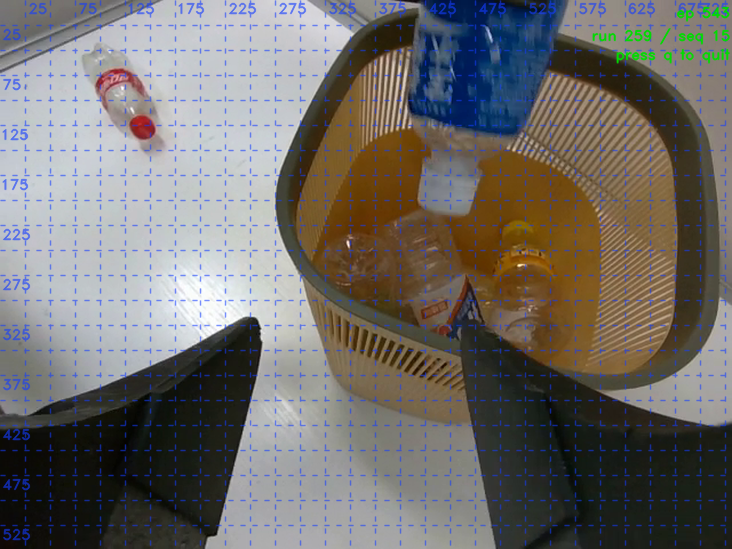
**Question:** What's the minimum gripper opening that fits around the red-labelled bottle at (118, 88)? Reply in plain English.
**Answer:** The red-labelled bottle at (118, 88): about 0.062 m.

